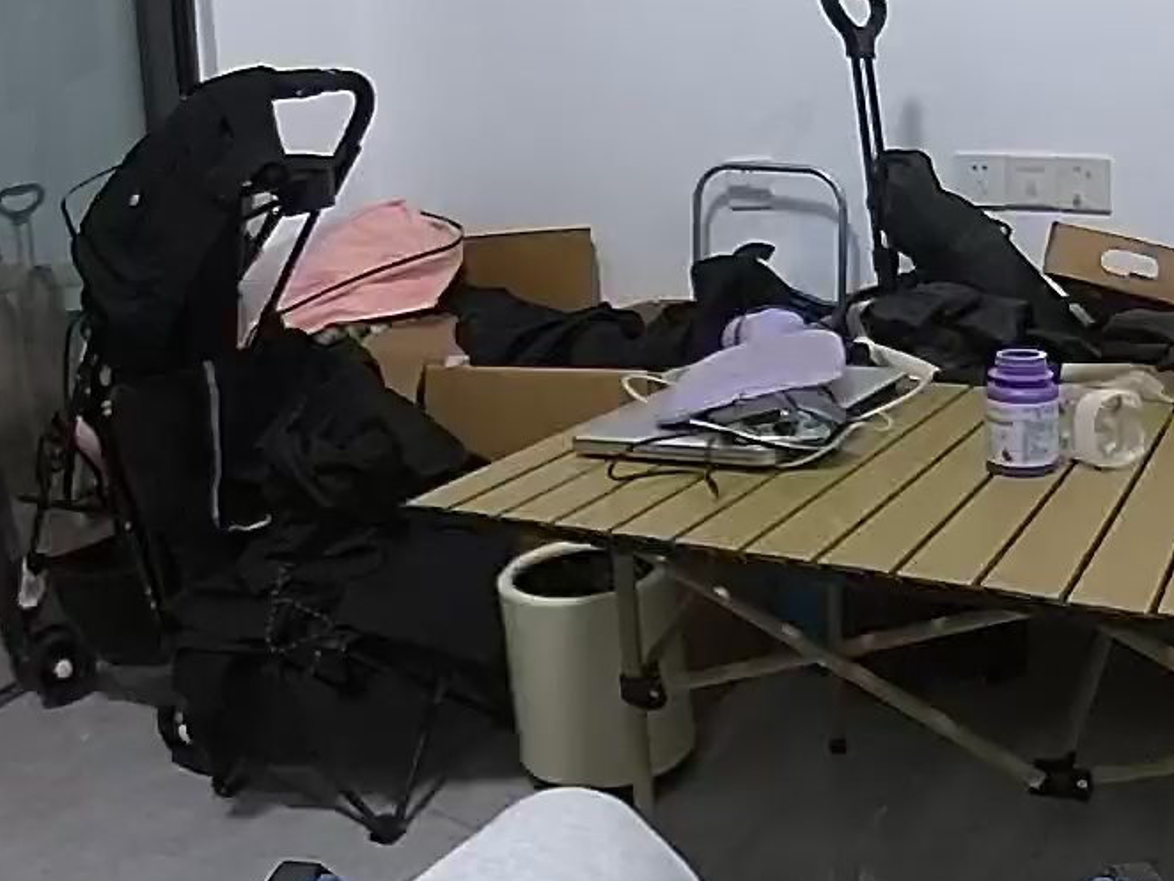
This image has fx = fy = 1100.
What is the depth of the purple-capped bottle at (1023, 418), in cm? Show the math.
Physical span ≈ 10.2 cm
Endpoints: (1021, 347), (1025, 473)
Span in the image = √((1025 − 1021)² + (473 − 347)²) = 126 px
Depth = focal length × physical span / span in the image = 1100 × 10.2 / 126 = 89.0 cm
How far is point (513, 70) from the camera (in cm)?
191.0
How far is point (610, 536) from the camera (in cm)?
82.4
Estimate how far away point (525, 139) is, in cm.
195.5
